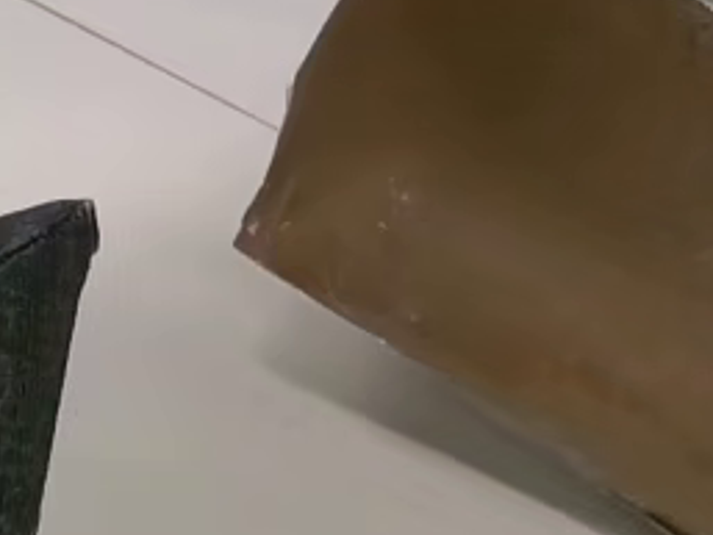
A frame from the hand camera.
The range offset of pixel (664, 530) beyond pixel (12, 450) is 24.1cm.
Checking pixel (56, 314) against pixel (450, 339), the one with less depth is pixel (56, 314).
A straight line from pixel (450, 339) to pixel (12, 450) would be 24.7cm long.
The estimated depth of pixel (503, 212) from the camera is 31.5cm.
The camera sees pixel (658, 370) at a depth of 30.8cm.
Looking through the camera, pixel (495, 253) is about 31.7cm away.
